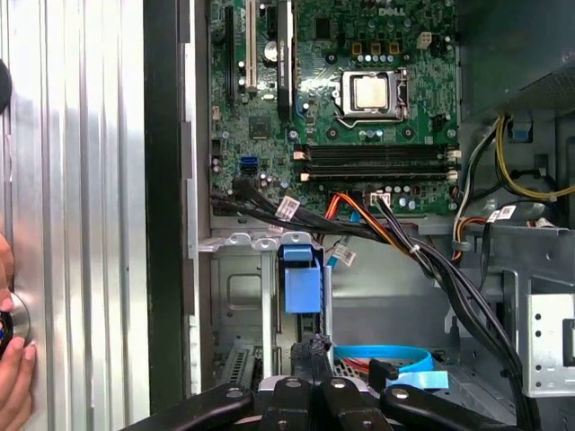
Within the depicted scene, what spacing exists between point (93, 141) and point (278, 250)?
0.868 feet

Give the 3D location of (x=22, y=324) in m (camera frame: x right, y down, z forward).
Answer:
(-0.272, 0.108, 0.359)

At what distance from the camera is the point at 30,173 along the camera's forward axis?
0.365 meters

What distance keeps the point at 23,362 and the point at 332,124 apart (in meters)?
0.385

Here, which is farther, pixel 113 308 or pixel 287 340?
pixel 113 308

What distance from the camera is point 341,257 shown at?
12.40 inches

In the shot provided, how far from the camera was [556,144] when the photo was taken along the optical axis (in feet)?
1.185

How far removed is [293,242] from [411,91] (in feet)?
0.768

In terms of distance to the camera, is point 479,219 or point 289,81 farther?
point 479,219

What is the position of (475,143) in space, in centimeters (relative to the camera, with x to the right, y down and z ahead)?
(19.2, -7.8, 36.0)

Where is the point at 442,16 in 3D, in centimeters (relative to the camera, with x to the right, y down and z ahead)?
(15.4, -20.2, 35.0)

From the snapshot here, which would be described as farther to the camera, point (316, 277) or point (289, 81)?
point (289, 81)

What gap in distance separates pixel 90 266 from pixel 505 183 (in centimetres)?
41.6

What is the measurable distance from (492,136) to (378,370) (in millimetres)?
279

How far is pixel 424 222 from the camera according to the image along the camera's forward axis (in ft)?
1.180

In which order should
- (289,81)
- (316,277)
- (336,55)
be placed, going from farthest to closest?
(336,55)
(289,81)
(316,277)

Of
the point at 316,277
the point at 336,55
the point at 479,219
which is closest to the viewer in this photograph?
the point at 316,277

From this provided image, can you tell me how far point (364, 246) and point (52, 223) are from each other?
12.78 inches

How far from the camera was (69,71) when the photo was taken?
0.364m

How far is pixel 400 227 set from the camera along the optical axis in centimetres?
29.9

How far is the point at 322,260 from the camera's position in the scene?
0.727ft

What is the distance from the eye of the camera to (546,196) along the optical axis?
1.010ft

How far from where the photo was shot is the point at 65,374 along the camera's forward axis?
367 millimetres
